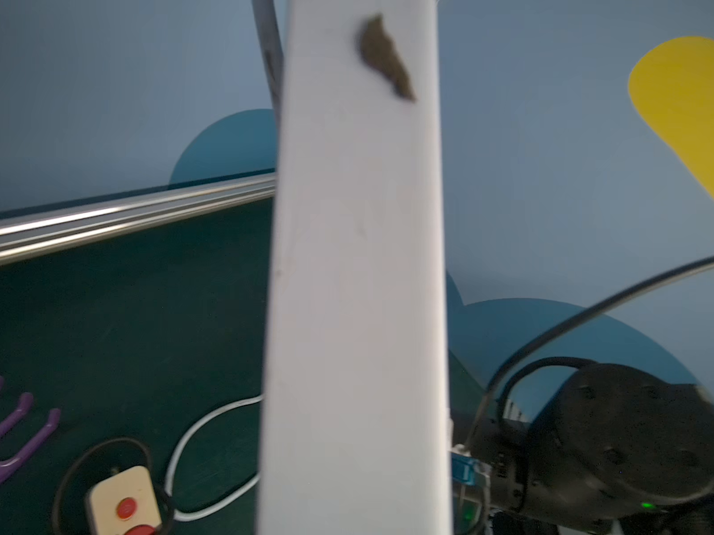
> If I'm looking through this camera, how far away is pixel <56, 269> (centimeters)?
About 36.5 centimeters.
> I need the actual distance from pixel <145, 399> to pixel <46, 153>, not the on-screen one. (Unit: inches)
Around 10.8 inches, point to point.
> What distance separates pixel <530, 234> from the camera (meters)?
Estimated at 0.613 meters.
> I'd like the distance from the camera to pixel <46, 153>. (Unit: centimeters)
About 31.7 centimeters.
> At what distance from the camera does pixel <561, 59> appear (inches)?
Close to 20.2 inches.
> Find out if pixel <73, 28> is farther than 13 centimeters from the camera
Yes
